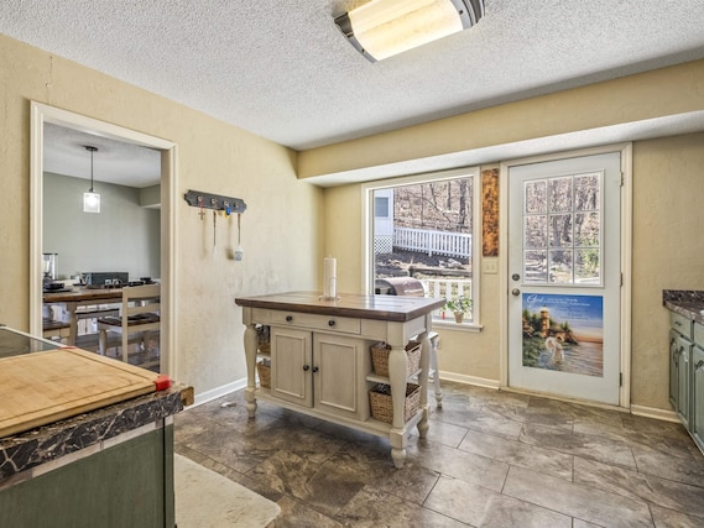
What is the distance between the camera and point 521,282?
3.23m

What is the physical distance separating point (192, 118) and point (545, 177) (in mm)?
2938

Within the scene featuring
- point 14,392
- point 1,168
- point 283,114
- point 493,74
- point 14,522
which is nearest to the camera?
point 14,522

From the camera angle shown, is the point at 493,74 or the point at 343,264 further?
the point at 343,264

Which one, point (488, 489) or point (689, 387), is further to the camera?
point (689, 387)

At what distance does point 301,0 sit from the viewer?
5.63ft

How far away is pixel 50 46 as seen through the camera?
2.04m

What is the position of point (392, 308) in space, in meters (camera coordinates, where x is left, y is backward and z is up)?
(-0.24, -2.17, -0.26)

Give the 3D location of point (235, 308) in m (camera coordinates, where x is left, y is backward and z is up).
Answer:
(1.05, -3.26, -0.40)

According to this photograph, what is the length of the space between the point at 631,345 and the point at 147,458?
10.8 ft

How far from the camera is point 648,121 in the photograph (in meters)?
2.39

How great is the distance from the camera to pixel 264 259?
3.55 meters

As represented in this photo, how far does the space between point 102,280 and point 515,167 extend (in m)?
5.24

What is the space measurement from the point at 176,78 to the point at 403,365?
92.8 inches

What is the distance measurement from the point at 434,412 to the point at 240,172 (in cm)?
261

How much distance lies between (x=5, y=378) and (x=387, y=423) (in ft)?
5.99

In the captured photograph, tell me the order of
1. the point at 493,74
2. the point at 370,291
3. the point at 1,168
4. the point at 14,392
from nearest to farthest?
the point at 14,392
the point at 1,168
the point at 493,74
the point at 370,291

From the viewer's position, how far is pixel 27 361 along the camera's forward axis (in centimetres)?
91

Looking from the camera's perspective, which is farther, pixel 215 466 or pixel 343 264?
pixel 343 264

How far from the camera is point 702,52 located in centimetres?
216

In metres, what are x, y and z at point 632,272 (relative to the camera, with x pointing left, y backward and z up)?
(-2.12, -2.81, -0.07)

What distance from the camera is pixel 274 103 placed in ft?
9.14

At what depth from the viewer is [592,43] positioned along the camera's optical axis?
6.79ft
